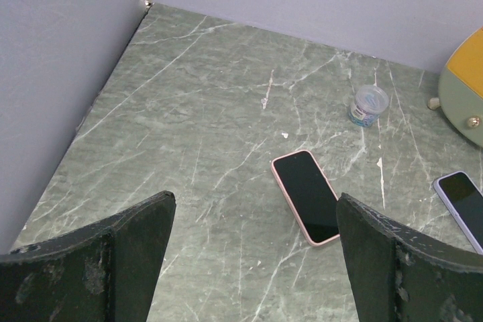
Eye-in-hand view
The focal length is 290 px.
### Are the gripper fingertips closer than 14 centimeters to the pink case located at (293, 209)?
Nope

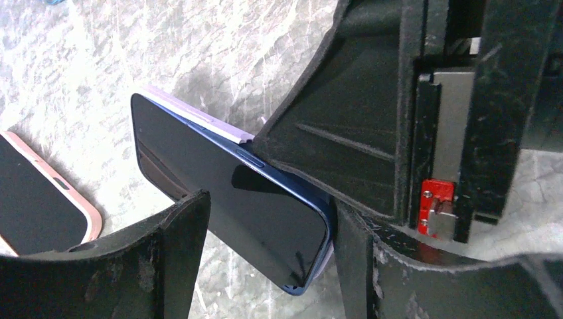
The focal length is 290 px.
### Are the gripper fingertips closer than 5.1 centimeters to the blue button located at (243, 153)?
Yep

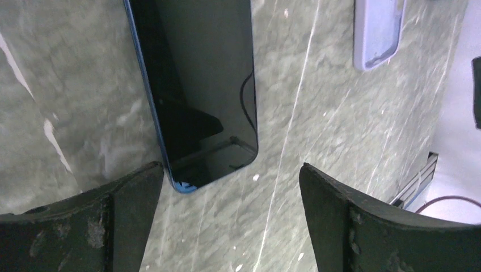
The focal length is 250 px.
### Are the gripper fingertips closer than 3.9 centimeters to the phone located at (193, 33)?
Nope

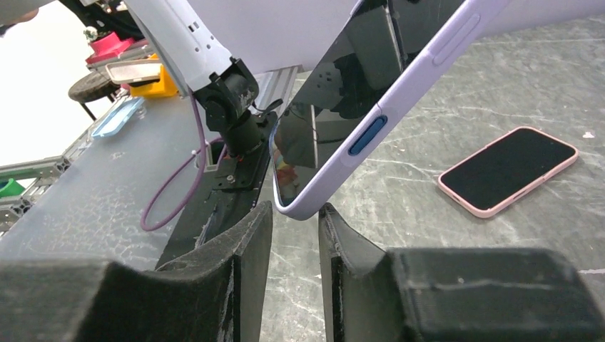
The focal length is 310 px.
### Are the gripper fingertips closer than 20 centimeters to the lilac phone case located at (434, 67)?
Yep

